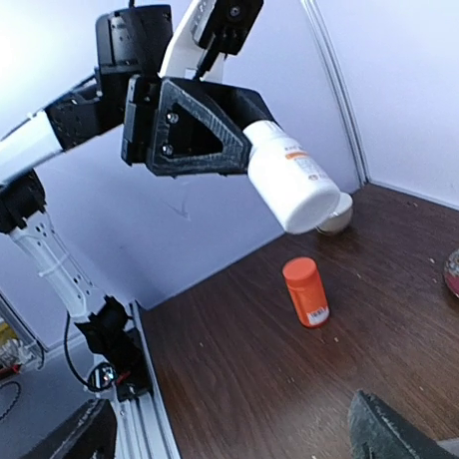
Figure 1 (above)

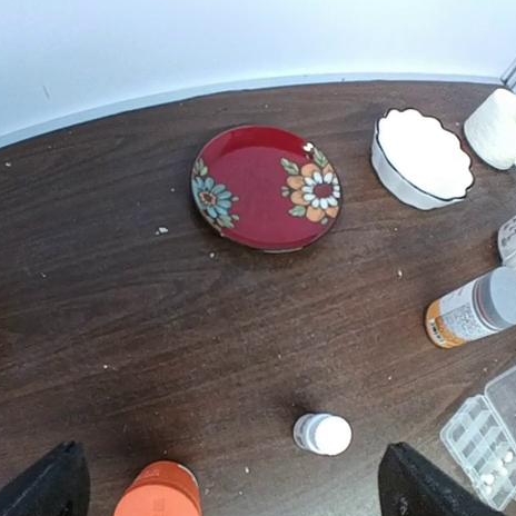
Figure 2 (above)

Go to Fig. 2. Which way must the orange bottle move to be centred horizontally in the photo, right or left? Right
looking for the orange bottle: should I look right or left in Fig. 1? Right
